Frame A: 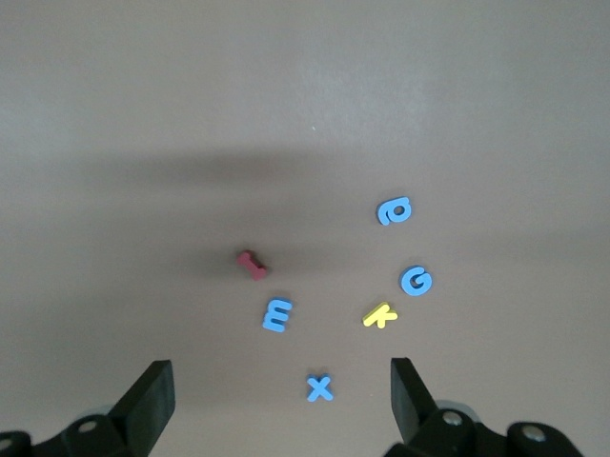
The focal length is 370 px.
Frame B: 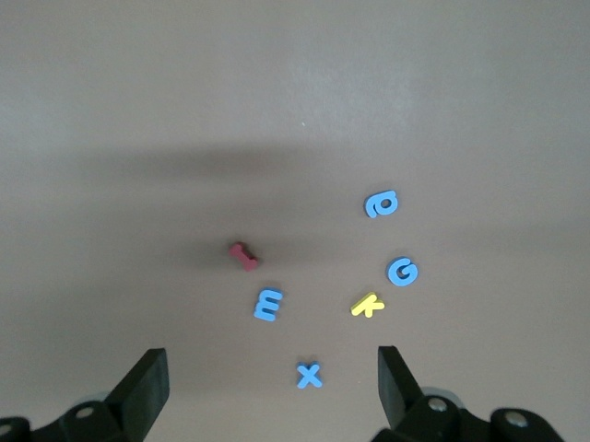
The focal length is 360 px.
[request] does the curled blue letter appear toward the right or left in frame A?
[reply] right
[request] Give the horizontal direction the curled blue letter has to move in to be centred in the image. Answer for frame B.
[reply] left
